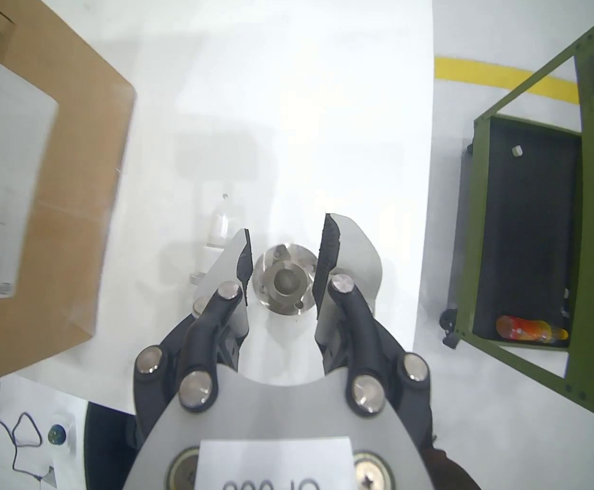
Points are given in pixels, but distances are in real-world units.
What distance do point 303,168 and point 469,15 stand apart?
4.126 feet

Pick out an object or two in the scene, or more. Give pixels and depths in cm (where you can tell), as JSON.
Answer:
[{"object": "orange bottle", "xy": [527, 326], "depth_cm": 62.1}, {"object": "green cart", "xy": [481, 220], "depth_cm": 65.7}, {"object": "round metal flange", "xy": [282, 279]}, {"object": "small clear bottle", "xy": [221, 224]}]

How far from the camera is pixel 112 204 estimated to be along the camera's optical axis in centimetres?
19.5

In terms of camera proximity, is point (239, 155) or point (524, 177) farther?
point (524, 177)

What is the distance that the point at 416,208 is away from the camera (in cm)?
18.4

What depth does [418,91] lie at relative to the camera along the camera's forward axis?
18.7cm

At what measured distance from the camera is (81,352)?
19.5cm

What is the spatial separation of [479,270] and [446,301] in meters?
0.191

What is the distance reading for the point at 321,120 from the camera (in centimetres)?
19.0

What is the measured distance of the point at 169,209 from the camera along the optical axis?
195mm

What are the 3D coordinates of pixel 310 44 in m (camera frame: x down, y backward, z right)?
(-0.178, -0.191, 0.011)

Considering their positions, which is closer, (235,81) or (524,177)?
(235,81)

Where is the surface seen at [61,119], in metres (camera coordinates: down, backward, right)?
(-0.086, -0.137, -0.163)

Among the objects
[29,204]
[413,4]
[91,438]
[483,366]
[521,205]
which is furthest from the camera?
[483,366]

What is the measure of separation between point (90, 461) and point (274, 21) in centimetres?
87.9

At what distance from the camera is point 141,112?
196mm

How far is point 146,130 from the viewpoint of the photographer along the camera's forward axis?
0.196 meters

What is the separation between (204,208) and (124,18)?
0.721 feet
